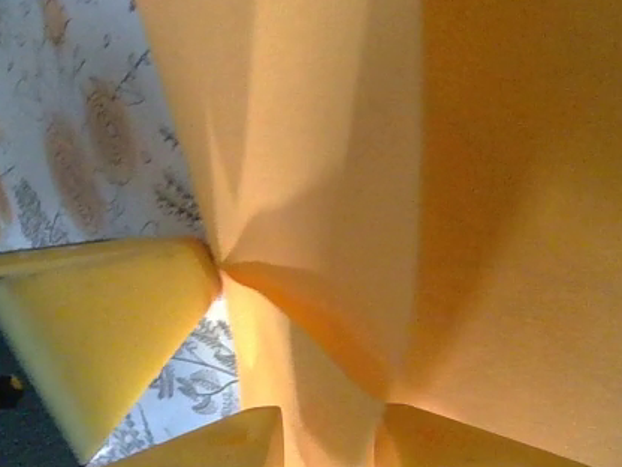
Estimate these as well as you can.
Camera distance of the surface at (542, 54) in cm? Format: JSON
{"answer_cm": 6.5}
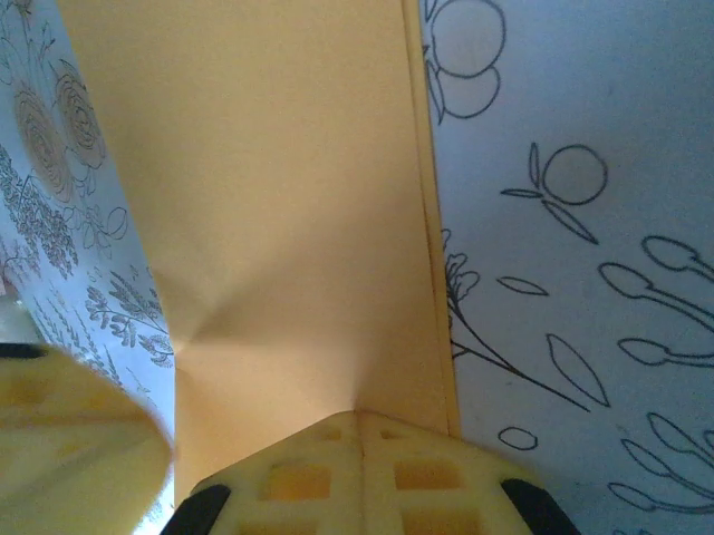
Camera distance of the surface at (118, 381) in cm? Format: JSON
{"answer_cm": 20.3}
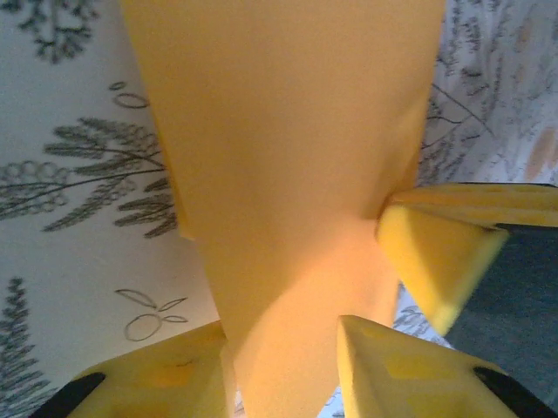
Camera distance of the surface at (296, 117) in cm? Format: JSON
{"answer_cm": 8.7}
